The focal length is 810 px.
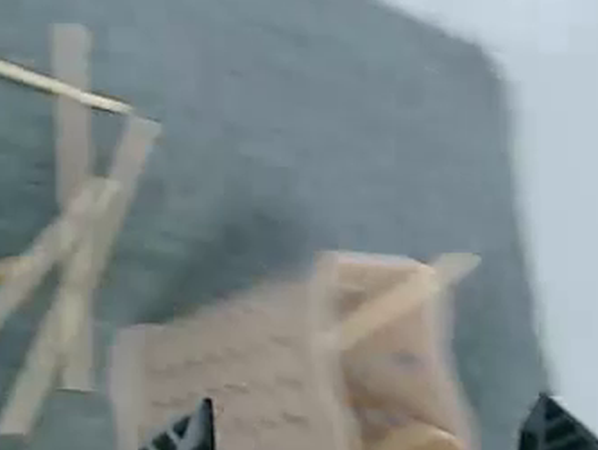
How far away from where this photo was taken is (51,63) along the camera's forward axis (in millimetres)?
482

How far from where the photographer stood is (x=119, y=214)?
1.508 ft

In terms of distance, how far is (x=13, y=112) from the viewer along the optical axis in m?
0.463

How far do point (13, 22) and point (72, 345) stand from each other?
0.202 meters

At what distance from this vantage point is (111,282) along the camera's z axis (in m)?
0.438

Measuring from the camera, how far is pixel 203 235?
0.472 m

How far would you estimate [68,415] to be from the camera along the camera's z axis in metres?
0.392

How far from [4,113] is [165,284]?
132mm

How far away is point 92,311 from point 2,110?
12.9cm

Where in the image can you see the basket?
(222, 391)

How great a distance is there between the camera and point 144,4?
1.760 feet

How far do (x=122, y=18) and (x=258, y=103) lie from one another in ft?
0.330

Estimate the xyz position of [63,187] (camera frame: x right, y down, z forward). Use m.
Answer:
(-0.131, -0.021, 0.454)

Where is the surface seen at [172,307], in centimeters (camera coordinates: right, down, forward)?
(-6.9, 4.5, 44.5)

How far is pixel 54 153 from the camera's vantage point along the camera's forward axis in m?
0.460
